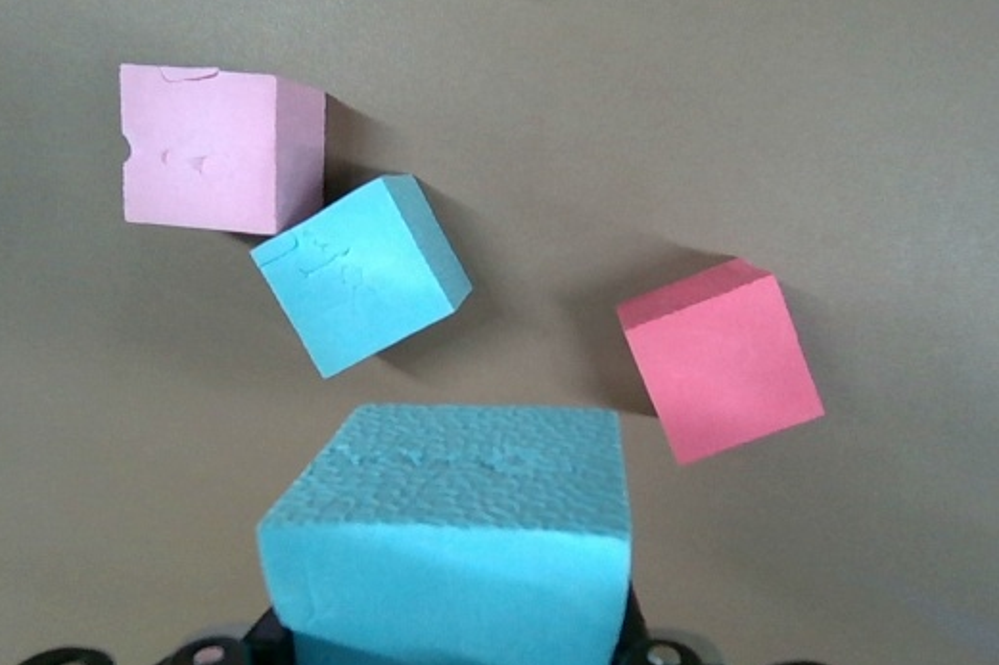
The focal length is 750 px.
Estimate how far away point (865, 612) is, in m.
0.362
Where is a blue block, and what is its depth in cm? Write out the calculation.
Position in the image: (365, 271)
Opposite edges: (328, 208), (403, 337)
Span in pixels = sqrt((403 - 328)**2 + (337 - 208)**2) = 149 px
Physical span ~ 5.7 cm
Depth = focal length * physical span / span in pixels = 750 * 5.7 / 149 = 28.7 cm
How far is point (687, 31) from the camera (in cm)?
31.4
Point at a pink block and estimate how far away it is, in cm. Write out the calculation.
Position in the image: (225, 142)
Opposite edges: (129, 145), (322, 156)
Span in pixels = sqrt((322 - 129)**2 + (156 - 145)**2) = 193 px
Physical span ~ 7.6 cm
Depth = focal length * physical span / span in pixels = 750 * 7.6 / 193 = 29.5 cm
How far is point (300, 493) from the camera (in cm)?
12.8
